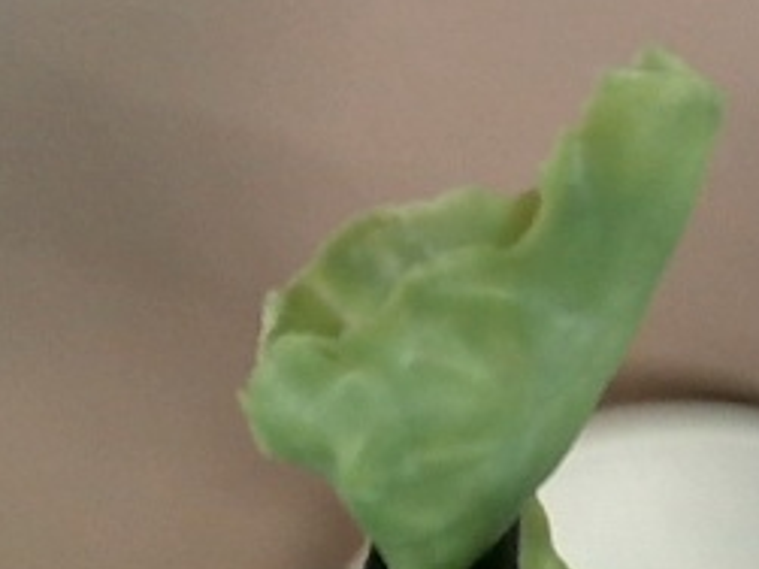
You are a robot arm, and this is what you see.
Question: Would a ruler show the lettuce as wider than 0.01 m?
Answer: yes

Question: length the lettuce please
Answer: 0.069 m

